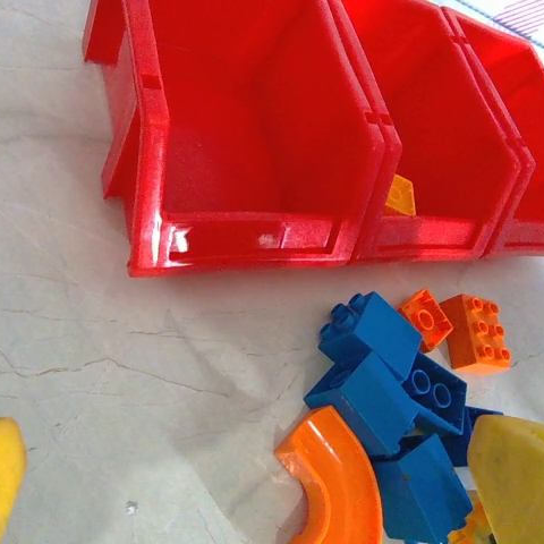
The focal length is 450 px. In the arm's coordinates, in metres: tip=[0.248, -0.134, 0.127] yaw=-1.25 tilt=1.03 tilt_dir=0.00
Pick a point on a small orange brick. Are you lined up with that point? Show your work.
Small orange brick: pixel (421, 311)
Spot straight below the gripper: (116, 477)
Gap right in the image ~ 0.175 m
Gap up in the image ~ 0.098 m
Image right, in the arm's axes = (cos(yaw), sin(yaw)) = (cos(-1.25), sin(-1.25)) = (0.315, -0.949)
Image up, in the arm's axes = (-sin(yaw), cos(yaw)) = (0.949, 0.315)
Move = gap right * image right + gap up * image up = 0.175 * (0.315, -0.949) + 0.098 * (0.949, 0.315) = (0.148, -0.135) m
Target = tip + move = (0.248, -0.134) + (0.148, -0.135) = (0.396, -0.269) m
Distance to move = sqrt(0.148**2 + (-0.135)**2) = 0.200 m
Lined up (within 0.02 m)? 0.200 >= 0.02, so no
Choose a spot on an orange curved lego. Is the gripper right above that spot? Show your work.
Orange curved lego: pixel (322, 453)
Spot straight below the gripper: (116, 477)
Gap right in the image ~ 0.092 m
Gap up in the image ~ 0.011 m
Image right, in the arm's axes = (cos(yaw), sin(yaw)) = (cos(-1.25), sin(-1.25)) = (0.315, -0.949)
Image up, in the arm's axes = (-sin(yaw), cos(yaw)) = (0.949, 0.315)
Move = gap right * image right + gap up * image up = 0.092 * (0.315, -0.949) + 0.011 * (0.949, 0.315) = (0.039, -0.084) m
Target = tip + move = (0.248, -0.134) + (0.039, -0.084) = (0.287, -0.218) m
Distance to move = sqrt(0.039**2 + (-0.084)**2) = 0.093 m
Lined up (within 0.02 m)? 0.093 >= 0.02, so no
